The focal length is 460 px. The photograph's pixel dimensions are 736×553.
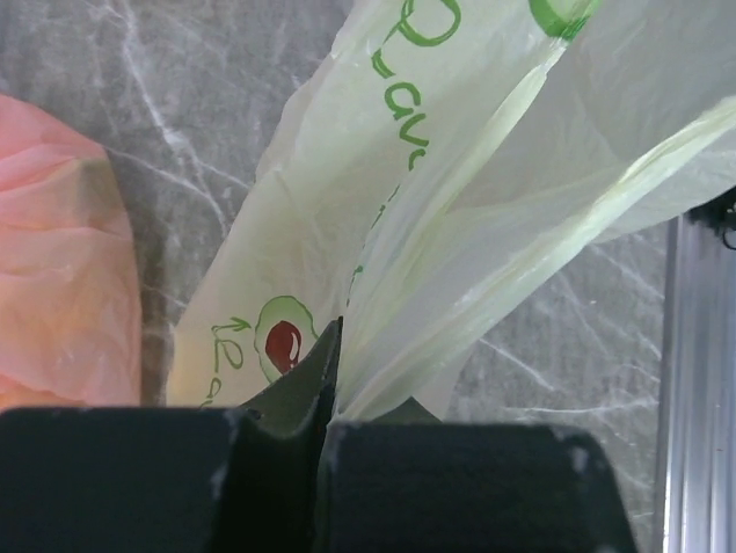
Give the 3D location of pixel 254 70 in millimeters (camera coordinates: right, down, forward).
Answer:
(-89, -161, 354)

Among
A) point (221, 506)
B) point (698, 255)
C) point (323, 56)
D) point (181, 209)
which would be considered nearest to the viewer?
point (221, 506)

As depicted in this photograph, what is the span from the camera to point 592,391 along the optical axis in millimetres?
376

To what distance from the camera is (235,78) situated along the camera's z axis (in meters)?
0.35

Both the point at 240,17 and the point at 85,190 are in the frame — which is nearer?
the point at 85,190

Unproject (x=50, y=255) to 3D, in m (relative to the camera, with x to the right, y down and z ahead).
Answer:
(-0.151, -0.010, 0.212)

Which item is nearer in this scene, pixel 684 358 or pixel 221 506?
pixel 221 506

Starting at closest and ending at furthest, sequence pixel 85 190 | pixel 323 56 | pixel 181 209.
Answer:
pixel 85 190
pixel 181 209
pixel 323 56

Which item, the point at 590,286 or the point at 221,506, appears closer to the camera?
the point at 221,506

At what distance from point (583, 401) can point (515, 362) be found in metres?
0.07

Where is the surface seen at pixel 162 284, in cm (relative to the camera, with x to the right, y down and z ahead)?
(-14.4, 0.6, 31.6)

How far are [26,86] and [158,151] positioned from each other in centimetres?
9.8

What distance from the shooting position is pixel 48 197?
0.22 meters

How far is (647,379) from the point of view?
39.0cm

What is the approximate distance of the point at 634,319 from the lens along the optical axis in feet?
1.30

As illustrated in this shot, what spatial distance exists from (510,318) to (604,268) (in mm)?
104

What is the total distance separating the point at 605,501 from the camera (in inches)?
1.19

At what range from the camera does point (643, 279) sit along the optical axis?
0.40 m

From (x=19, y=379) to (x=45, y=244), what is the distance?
6.5 centimetres

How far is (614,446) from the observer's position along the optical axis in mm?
373

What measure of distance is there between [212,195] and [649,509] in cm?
43.2

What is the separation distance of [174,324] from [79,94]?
17.9cm

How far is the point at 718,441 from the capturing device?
1.295ft
